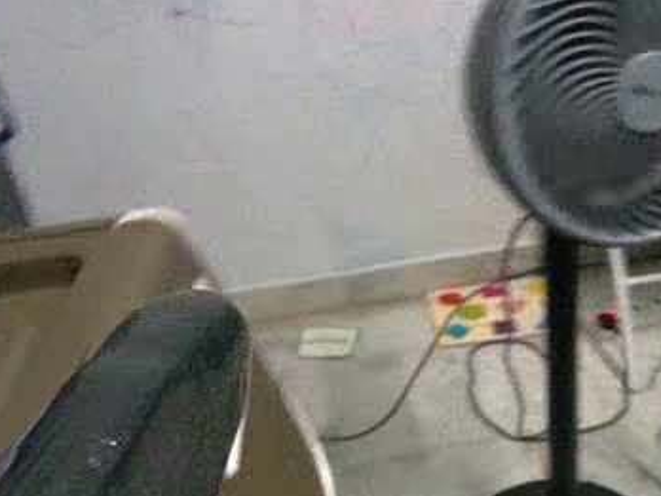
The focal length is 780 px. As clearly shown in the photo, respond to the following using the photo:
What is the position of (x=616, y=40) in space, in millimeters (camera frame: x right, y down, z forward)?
(217, -158, 575)

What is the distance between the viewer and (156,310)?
9.1 centimetres

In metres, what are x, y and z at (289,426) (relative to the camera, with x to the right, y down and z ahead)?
(-0.022, 0.099, 0.429)

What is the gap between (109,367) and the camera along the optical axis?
0.076 metres

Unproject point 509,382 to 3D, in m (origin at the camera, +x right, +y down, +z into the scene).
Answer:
(0.315, 0.238, 1.325)

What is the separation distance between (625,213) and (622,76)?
0.369ft

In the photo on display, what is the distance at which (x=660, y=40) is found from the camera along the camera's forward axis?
580 millimetres

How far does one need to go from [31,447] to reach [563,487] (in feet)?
3.002

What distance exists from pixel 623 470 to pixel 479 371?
339 millimetres

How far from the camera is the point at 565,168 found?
0.601m

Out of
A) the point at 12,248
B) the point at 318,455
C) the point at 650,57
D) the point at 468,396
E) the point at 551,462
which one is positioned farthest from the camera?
the point at 468,396

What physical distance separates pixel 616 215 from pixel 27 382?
475 mm

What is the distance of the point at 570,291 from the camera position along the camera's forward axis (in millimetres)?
778

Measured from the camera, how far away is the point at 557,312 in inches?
31.08

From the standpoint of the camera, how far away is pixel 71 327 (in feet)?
1.048

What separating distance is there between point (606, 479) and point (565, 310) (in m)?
0.437

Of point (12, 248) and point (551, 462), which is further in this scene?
point (551, 462)

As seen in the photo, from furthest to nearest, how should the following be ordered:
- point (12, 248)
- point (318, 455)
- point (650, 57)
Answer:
point (650, 57), point (318, 455), point (12, 248)

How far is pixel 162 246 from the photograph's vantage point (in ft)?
1.248

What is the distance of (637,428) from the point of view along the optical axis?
1162 mm

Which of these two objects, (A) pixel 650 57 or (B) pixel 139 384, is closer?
(B) pixel 139 384

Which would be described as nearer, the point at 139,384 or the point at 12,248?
the point at 139,384

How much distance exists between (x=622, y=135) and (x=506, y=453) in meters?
0.716
